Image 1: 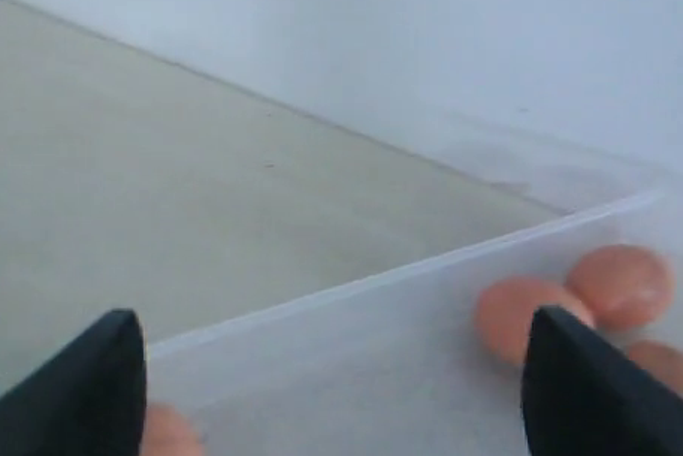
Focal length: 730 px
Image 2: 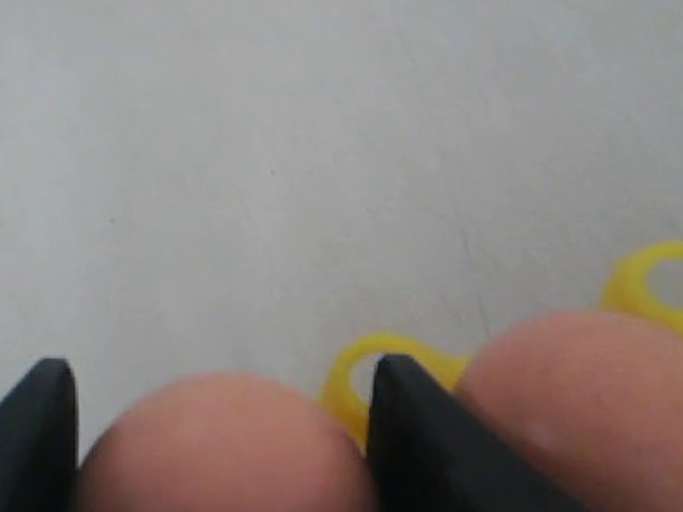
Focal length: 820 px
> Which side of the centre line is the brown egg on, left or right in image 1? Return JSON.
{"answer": "right"}
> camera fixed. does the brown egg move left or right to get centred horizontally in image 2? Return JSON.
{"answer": "right"}
